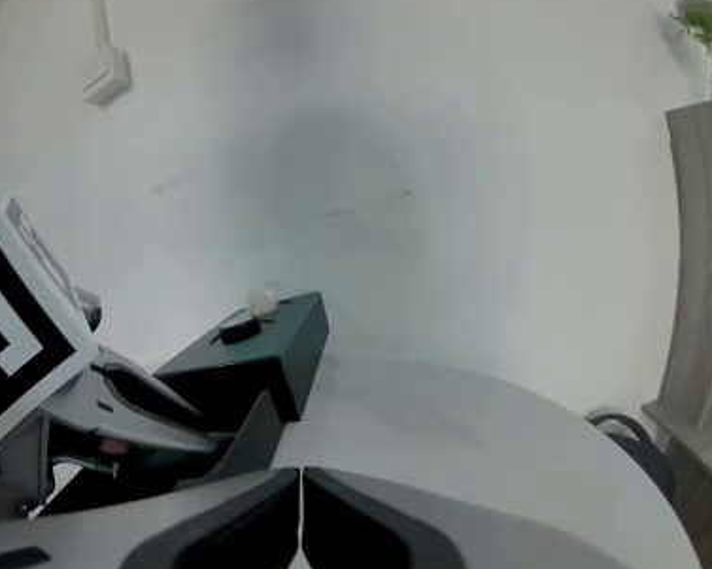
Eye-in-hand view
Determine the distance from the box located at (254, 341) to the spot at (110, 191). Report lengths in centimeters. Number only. 45.2
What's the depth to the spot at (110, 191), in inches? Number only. 16.2
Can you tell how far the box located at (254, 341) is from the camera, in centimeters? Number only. 26.7
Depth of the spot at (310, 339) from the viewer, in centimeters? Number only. 32.2
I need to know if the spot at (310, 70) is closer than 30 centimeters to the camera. no
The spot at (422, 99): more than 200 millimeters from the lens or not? yes
